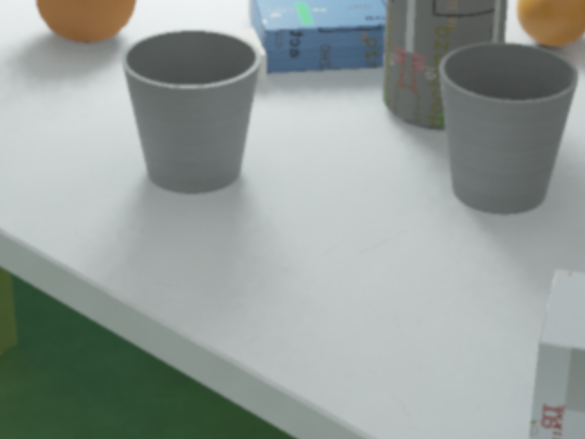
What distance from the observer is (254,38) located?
1.158m

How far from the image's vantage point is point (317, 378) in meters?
0.833

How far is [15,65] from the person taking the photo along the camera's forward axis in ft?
3.824

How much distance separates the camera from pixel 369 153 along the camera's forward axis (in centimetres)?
105.0

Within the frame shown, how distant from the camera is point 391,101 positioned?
1088 mm

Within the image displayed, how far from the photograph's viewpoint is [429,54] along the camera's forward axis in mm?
1046

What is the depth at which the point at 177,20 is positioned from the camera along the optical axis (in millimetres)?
1241

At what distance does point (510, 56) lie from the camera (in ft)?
3.282
